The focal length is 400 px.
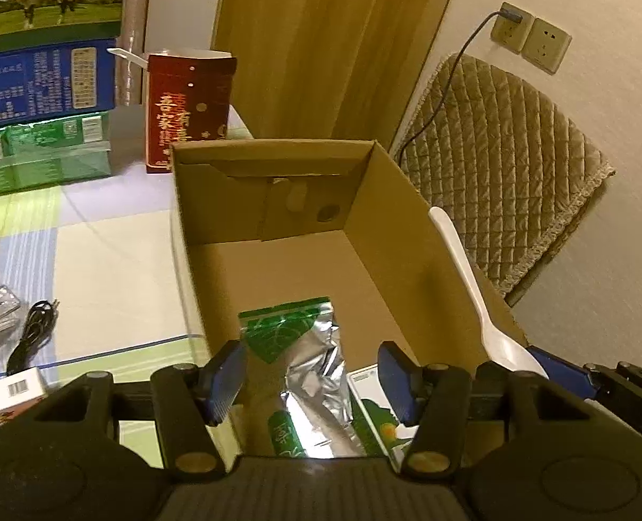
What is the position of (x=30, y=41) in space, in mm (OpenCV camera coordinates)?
(-294, -221, 274)

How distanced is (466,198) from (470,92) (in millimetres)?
212

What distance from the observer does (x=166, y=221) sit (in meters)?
0.424

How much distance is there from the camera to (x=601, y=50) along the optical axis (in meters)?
0.477

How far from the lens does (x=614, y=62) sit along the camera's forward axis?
0.464m

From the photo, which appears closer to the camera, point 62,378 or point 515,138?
point 62,378

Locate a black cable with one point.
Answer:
[31, 330]

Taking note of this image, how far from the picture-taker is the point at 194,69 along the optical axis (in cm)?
37.0

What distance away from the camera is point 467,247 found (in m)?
0.736

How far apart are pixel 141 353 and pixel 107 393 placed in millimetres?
258

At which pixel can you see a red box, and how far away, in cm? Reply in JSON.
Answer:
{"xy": [188, 112], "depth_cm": 41.1}

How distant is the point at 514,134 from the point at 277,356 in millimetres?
592

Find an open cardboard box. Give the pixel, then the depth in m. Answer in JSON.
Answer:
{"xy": [406, 213], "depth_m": 0.369}

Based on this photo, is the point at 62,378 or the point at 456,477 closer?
the point at 456,477

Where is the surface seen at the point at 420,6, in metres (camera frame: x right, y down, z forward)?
(0.211, -0.531, 0.691)

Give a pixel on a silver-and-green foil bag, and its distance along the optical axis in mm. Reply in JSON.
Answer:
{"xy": [307, 367], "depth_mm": 274}

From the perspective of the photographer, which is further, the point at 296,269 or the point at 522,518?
the point at 296,269

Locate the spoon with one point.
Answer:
(472, 287)

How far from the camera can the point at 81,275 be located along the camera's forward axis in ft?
1.129

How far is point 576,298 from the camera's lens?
2.096ft

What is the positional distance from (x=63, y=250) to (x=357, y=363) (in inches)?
12.74

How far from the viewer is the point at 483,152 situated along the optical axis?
0.686m

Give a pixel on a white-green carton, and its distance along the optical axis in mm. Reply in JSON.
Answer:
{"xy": [374, 420], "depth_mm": 291}
